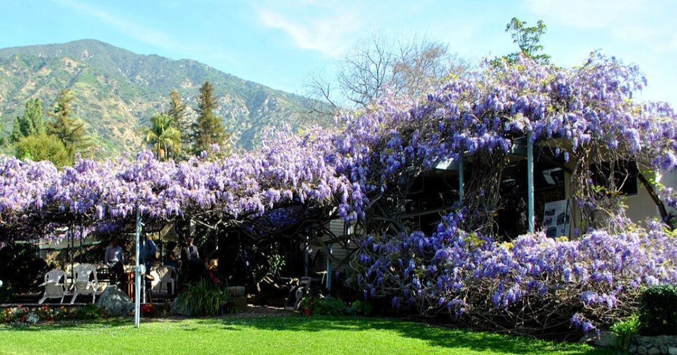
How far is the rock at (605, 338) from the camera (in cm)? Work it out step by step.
Edges: (593, 339), (617, 339)
Physical span ≈ 31.9 cm
Span in pixels = 617 - 593 = 24 px
Focal length ≈ 650 px
Depth = focal length · physical span / span in pixels = 650 · 31.9 / 24 = 864.0 cm
